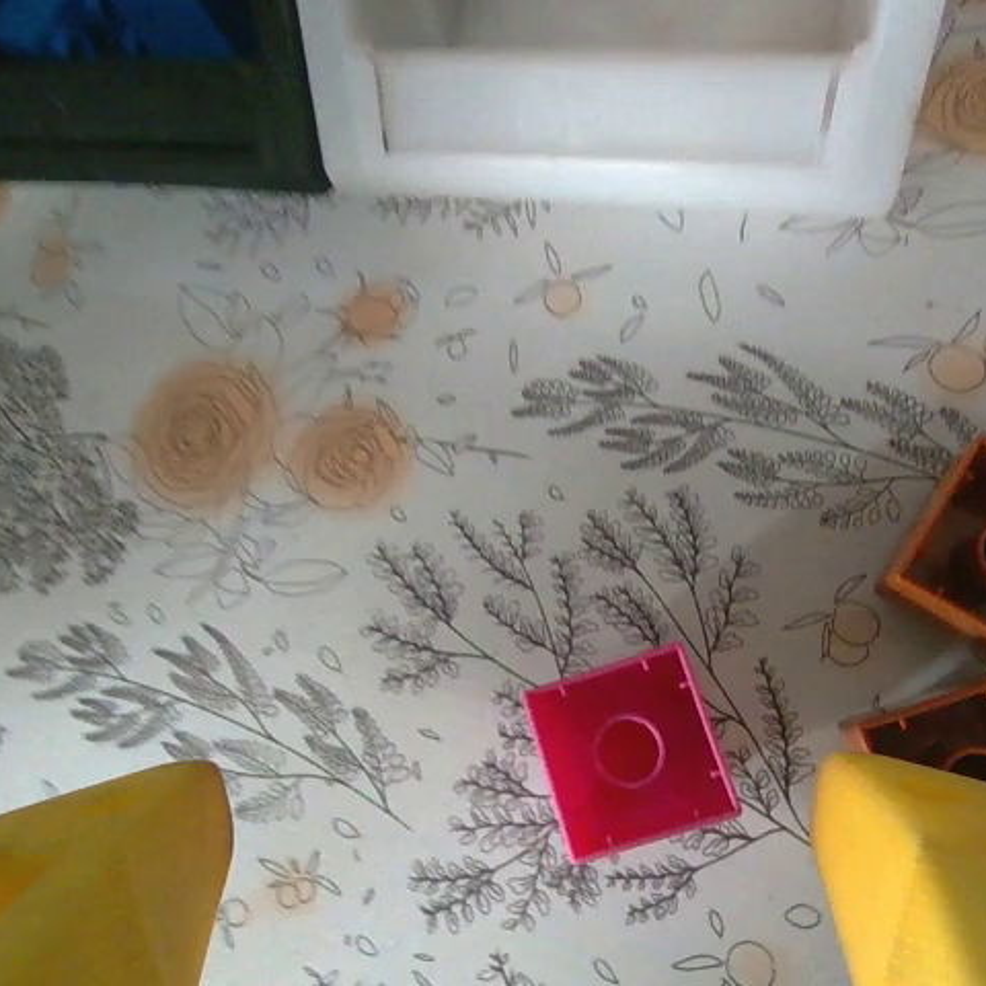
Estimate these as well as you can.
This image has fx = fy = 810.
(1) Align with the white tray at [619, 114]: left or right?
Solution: right
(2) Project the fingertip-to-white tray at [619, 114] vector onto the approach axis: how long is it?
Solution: 10.6 centimeters
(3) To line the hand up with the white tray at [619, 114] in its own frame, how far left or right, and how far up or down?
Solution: right: 2.1 centimeters / up: 7.3 centimeters
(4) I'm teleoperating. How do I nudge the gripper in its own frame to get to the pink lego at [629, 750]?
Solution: right: 2.1 centimeters / down: 3.6 centimeters / forward: 4.7 centimeters
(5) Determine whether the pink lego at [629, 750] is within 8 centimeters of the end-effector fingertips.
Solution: yep
